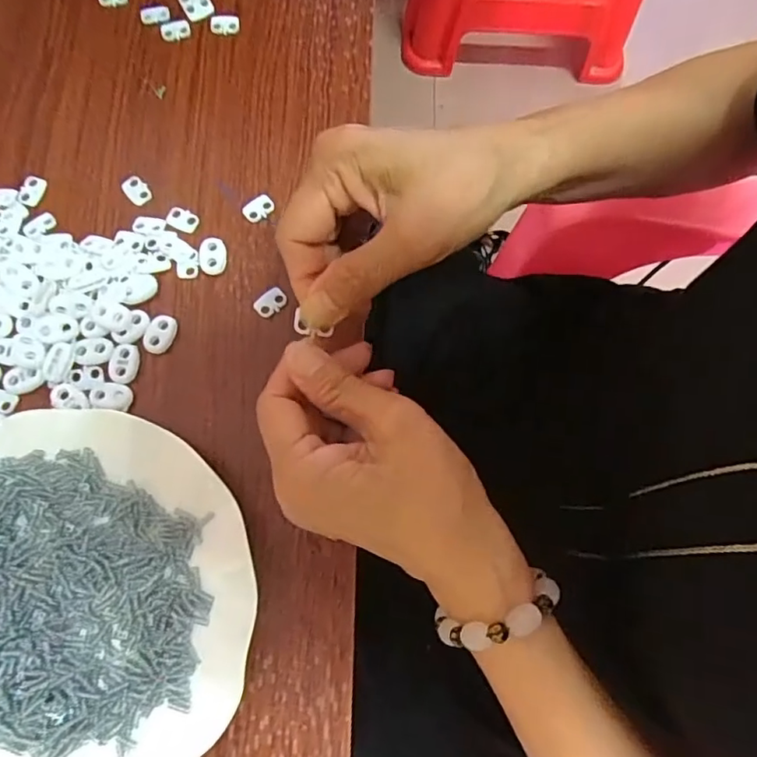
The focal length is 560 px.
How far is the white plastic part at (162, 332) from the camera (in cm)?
32.2
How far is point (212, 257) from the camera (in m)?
0.333
